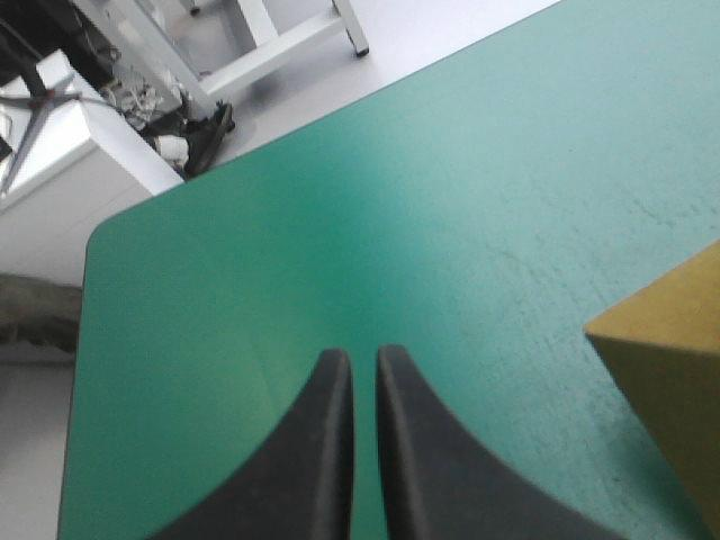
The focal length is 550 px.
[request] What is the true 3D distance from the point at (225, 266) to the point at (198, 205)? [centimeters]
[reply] 10.2 centimeters
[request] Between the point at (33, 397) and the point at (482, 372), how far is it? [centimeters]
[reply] 176.4 centimeters
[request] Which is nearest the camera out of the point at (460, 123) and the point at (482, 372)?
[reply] the point at (482, 372)
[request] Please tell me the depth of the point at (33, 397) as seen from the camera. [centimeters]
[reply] 172.9 centimeters
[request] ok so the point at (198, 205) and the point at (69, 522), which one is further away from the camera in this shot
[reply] the point at (198, 205)
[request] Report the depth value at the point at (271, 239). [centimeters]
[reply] 53.7 centimeters
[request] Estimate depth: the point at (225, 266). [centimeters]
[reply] 53.9 centimeters
